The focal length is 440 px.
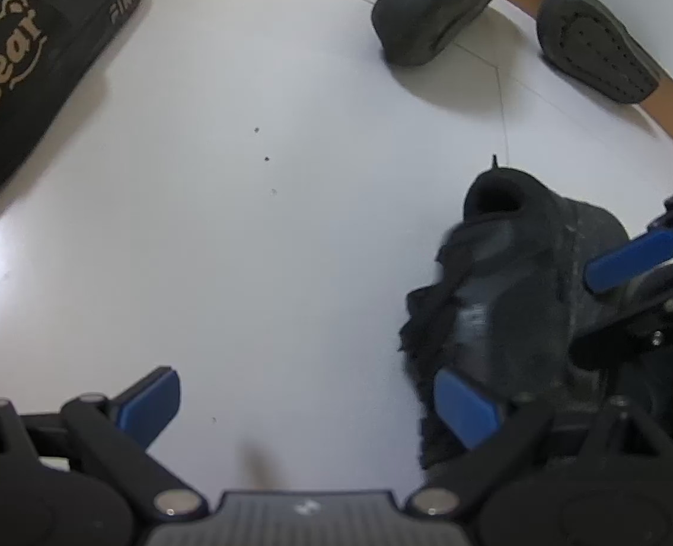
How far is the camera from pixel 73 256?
0.681 ft

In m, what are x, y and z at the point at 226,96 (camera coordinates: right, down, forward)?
(-0.076, -0.123, 0.281)

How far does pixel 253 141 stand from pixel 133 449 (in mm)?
239

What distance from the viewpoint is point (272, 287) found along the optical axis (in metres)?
0.249

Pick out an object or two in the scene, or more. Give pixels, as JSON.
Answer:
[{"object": "sneaker", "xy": [519, 289]}]

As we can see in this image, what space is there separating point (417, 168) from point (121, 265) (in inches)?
8.73

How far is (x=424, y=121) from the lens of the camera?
34.7 cm

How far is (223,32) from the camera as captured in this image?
0.300 meters

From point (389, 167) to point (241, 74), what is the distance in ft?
0.424

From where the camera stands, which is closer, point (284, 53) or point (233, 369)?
point (233, 369)

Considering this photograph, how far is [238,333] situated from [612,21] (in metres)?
0.573

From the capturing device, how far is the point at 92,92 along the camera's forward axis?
241 mm

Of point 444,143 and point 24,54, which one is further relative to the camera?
point 444,143

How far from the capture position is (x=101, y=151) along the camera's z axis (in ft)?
0.762

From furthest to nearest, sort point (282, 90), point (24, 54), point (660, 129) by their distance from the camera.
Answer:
1. point (660, 129)
2. point (282, 90)
3. point (24, 54)

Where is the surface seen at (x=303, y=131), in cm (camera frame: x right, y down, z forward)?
(-2.2, -9.9, 29.5)

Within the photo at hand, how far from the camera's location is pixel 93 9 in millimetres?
222

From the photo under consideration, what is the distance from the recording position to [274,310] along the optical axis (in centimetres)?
24.5
